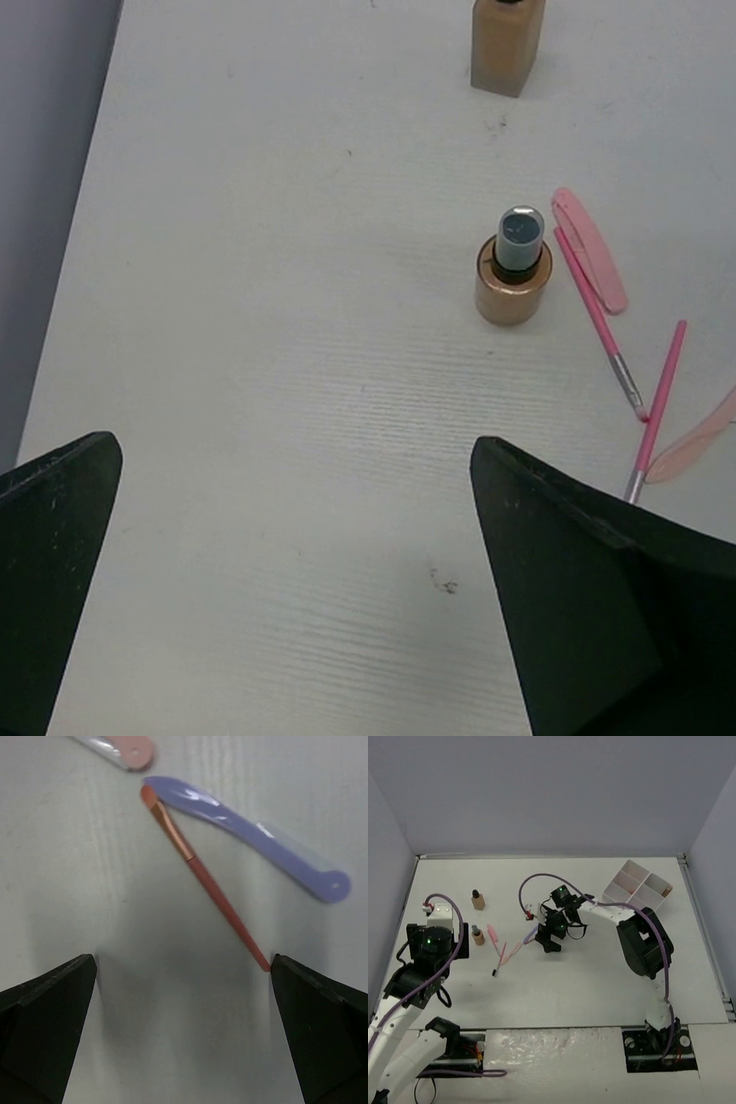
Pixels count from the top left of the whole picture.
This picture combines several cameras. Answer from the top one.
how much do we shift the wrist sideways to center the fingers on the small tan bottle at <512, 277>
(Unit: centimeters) right by 9.7 cm
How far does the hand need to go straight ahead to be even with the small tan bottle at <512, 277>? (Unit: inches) around 5.3 in
